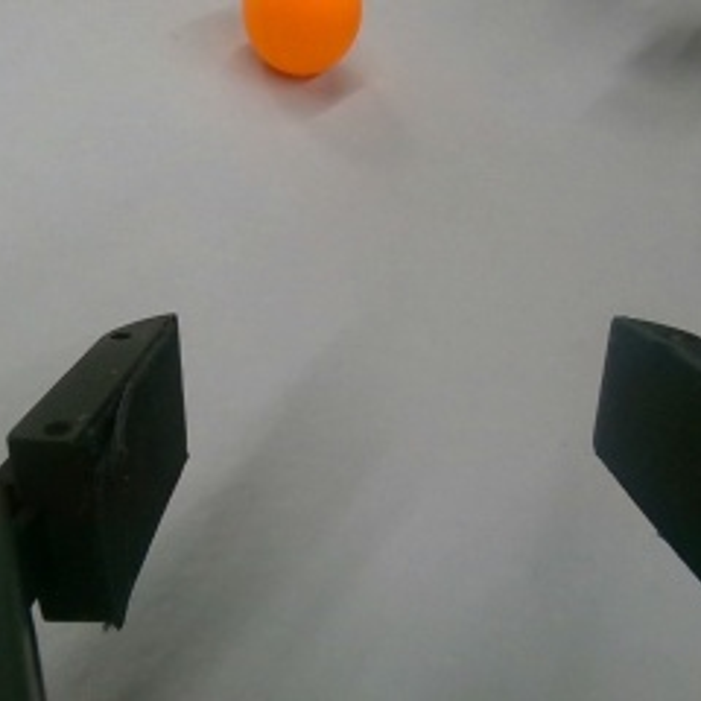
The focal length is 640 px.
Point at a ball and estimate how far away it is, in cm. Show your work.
Location: (299, 33)
Edge pixels: (249, 39), (354, 39)
Size in the image = 354 - 249 = 105 px
Real size ≈ 3.5 cm
Distance from the camera = focal length × real size / size in the image = 640 × 3.5 / 105 = 21.3 cm
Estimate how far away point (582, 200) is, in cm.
22.8
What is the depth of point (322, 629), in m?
0.13
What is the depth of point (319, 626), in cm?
13.0
